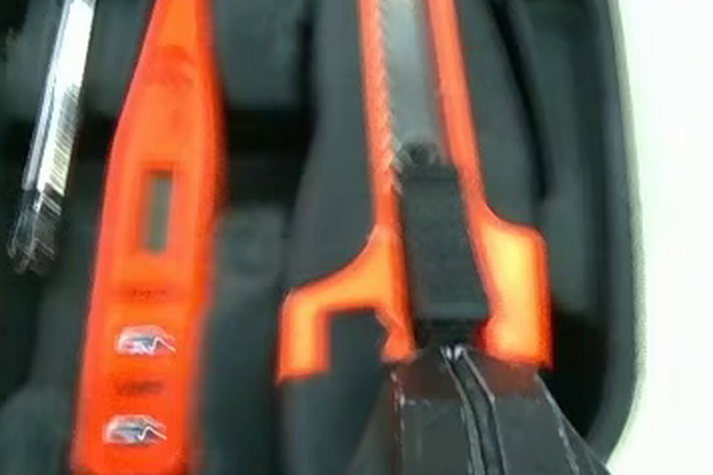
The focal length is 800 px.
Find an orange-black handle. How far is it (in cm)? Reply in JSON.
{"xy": [135, 445], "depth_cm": 11.6}
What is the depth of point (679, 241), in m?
0.14
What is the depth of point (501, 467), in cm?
6.8
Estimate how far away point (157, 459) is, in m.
0.12
